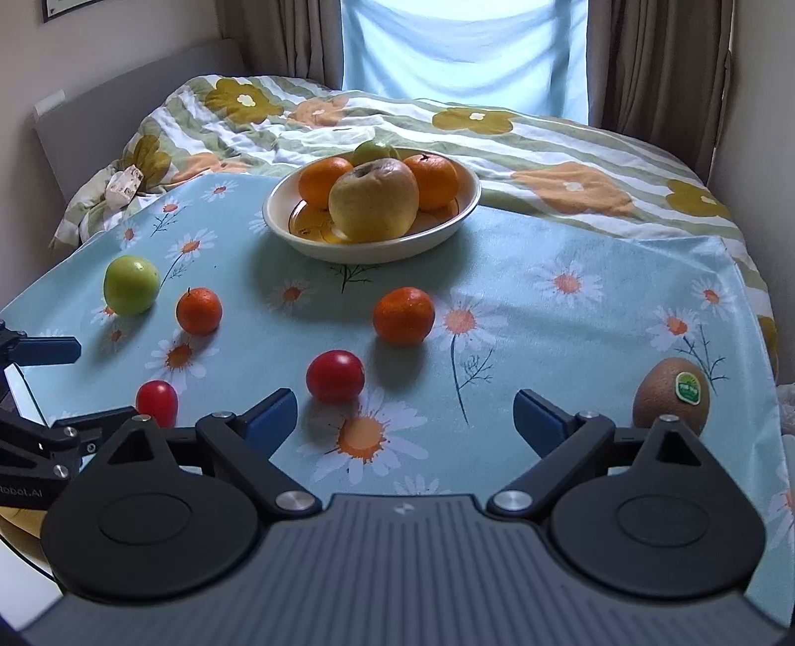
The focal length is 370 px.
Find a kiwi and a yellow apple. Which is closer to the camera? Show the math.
Kiwi: pixel (669, 389), depth ≈ 16.2 cm
Yellow apple: pixel (373, 202), depth ≈ 26.5 cm
Comparison: 16.2 < 26.5
Answer: kiwi
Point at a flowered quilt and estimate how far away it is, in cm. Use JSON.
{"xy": [572, 173], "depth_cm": 79.5}
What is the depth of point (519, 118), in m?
1.038
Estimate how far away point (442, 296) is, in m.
0.272
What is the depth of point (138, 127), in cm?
103.9
